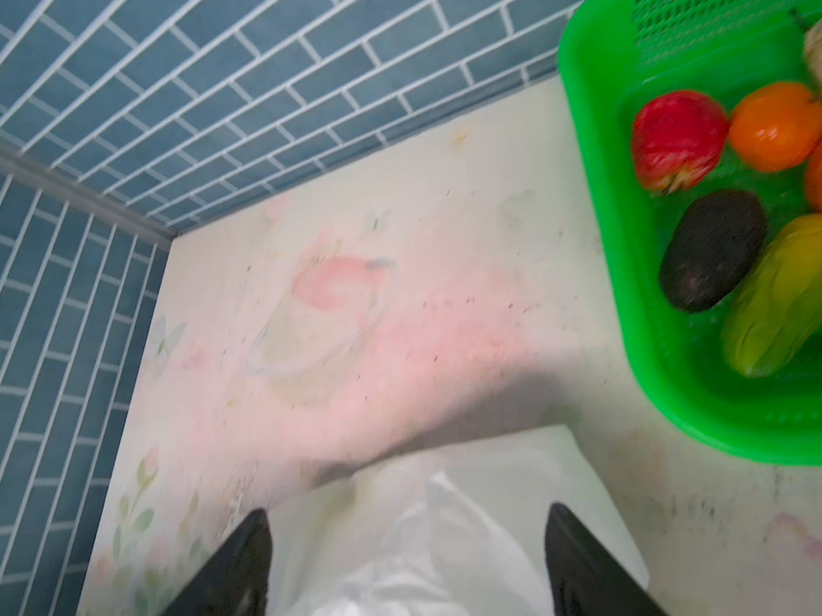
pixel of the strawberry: no strawberry visible
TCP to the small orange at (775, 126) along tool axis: 24.6 centimeters
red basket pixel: not in this picture
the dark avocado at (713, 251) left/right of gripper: right
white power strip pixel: not found
